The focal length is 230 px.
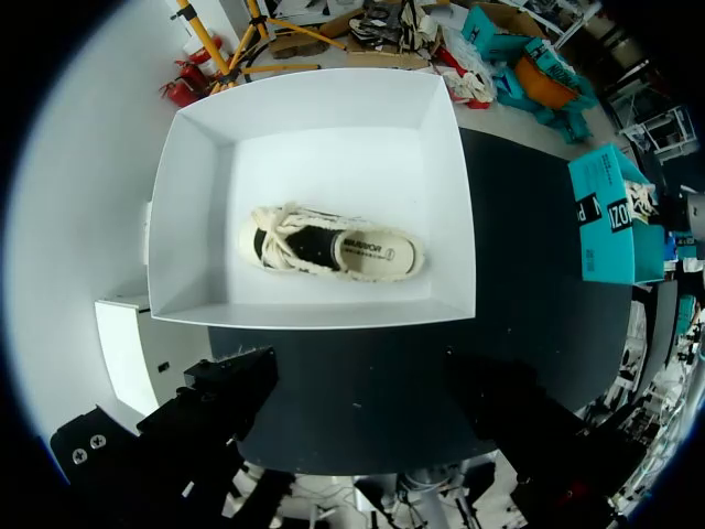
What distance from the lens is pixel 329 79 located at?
8.72 inches

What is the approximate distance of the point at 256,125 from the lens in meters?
0.303

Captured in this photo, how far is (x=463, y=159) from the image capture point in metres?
0.204

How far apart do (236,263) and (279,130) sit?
23.8cm

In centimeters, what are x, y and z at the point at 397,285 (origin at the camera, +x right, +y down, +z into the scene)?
(5.7, 2.3, 34.4)

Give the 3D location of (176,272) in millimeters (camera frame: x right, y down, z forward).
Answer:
(-261, 3, 258)

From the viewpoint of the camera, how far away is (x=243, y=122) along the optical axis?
28.8cm

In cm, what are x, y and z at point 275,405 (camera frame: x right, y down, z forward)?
(-14.6, 23.7, 34.3)

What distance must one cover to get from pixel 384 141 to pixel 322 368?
38.1 cm

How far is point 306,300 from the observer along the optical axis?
0.342m

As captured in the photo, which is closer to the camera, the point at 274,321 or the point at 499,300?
the point at 274,321

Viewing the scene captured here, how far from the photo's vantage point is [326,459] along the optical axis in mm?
346

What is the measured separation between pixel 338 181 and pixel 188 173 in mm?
245

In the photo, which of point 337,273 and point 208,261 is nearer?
point 337,273

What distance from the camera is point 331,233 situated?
26.7cm

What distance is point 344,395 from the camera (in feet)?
1.128

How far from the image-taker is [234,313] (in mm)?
264

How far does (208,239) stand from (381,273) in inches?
11.64

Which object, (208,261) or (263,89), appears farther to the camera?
(208,261)

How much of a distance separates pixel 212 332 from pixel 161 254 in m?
0.174

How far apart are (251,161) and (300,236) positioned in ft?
0.645
